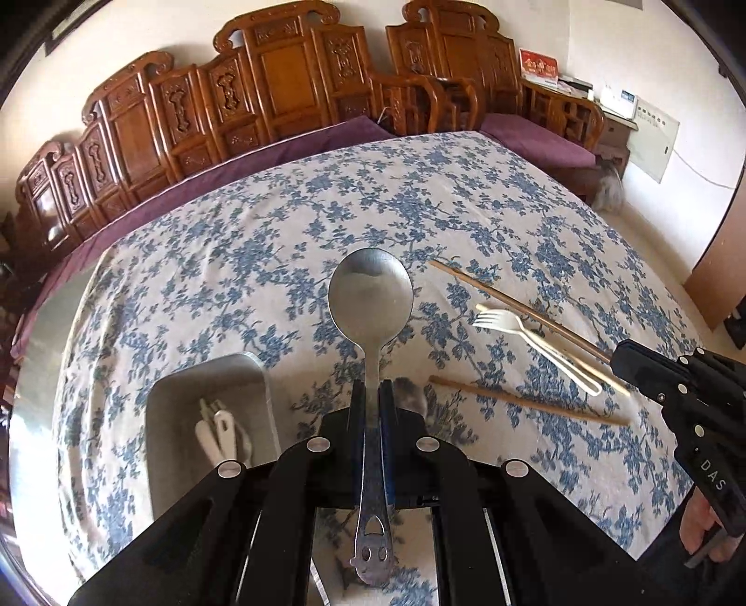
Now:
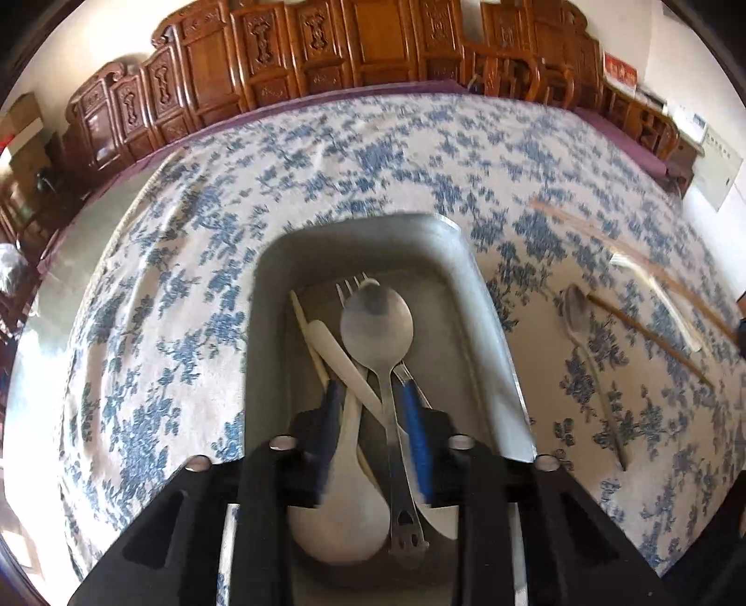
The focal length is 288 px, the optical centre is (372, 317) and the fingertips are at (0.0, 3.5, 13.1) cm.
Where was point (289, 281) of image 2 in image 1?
[174, 407]
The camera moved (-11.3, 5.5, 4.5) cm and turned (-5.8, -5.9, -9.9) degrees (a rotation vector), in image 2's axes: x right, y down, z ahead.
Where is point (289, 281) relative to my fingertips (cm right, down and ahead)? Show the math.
Same point in image 1: (174, 407)
Lens distortion: too large to triangulate
Depth by eye: about 18.6 cm
Right of the camera: about -5.6 cm
Down from the camera: about -2.4 cm
From the fingertips = (right, down, depth) - fingertips = (-5.6, -2.4, 18.6) - (0.0, 3.5, 13.1) = (-5.6, -5.9, 5.5) cm
Between the fingers? no
